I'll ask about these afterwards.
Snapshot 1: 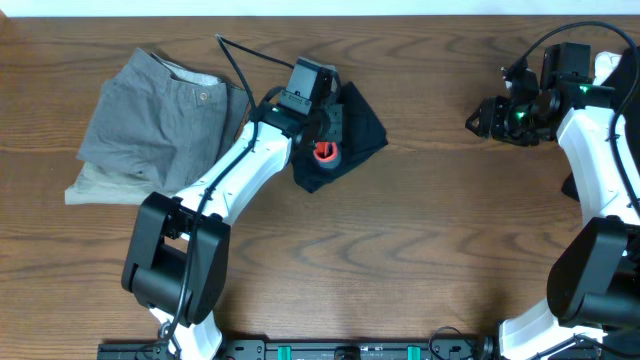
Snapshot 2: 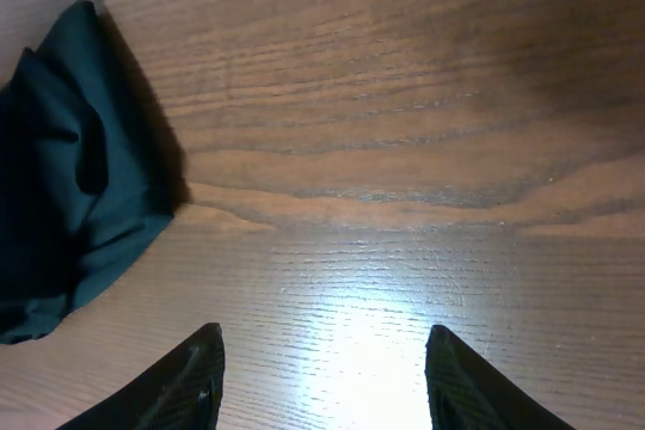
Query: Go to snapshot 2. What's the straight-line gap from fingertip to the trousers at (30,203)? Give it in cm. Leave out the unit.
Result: 29.9
